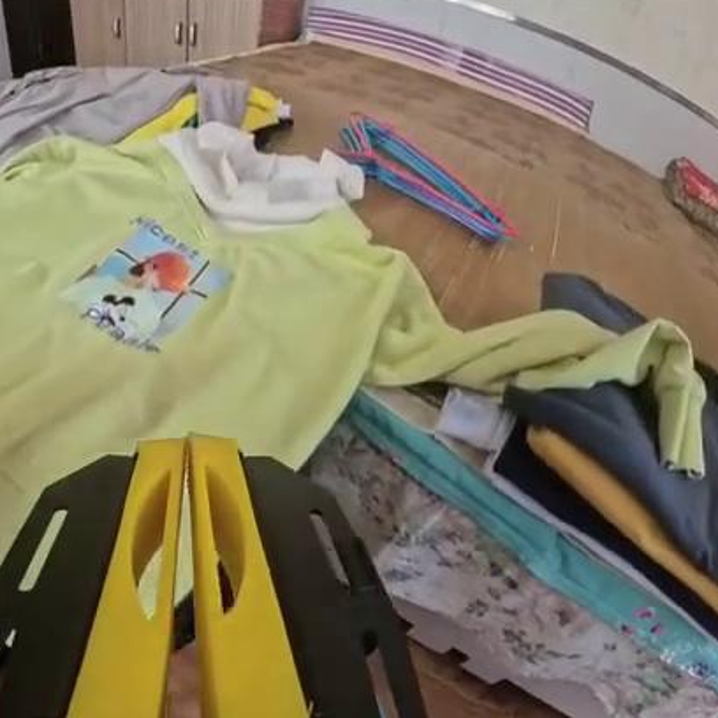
**Question:** Depth reading at the surface at column 4, row 171?
**Answer:** The surface at column 4, row 171 sits about 644 mm away.

**Question:** Could you estimate how far the surface at column 527, row 518 is from the camera?
**Answer:** The depth is 581 mm.

**Question:** Tell me the distance from the viewpoint to the surface at column 583, row 662.
**Answer:** The camera is 653 mm from the surface at column 583, row 662.

**Question:** What's the distance from my viewpoint to the surface at column 338, row 465?
**Answer:** Roughly 695 mm from the viewpoint.

**Question:** In this picture, how far from the camera is the surface at column 535, row 373?
**Answer:** It's roughly 518 mm from the lens.

**Question:** The surface at column 583, row 634 and the surface at column 611, row 284: which is further from the camera?
**Answer:** Looks like the surface at column 611, row 284.

